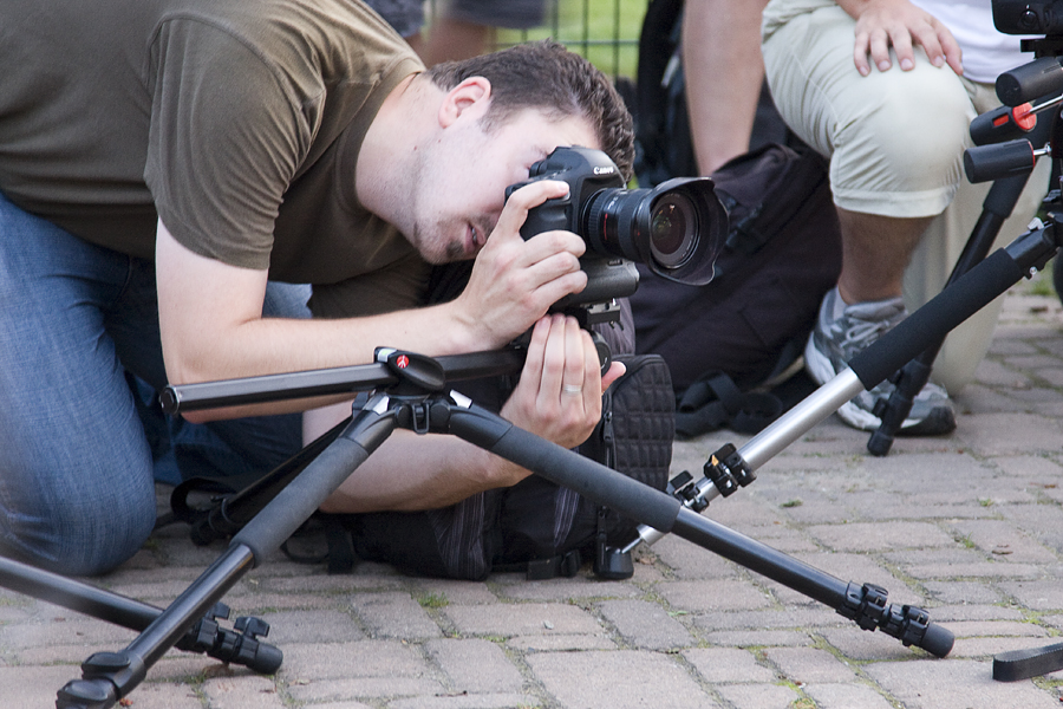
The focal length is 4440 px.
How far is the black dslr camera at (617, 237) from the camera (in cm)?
396.9
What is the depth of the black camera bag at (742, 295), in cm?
482.1
